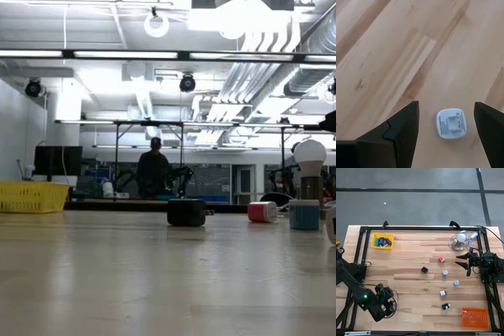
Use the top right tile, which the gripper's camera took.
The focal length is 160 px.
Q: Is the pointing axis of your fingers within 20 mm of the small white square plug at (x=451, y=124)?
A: Nope.
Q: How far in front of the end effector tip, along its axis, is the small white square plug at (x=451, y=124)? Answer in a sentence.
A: The small white square plug at (x=451, y=124) lies ahead of the gripper tips, along the gripper axis, by 35 mm.
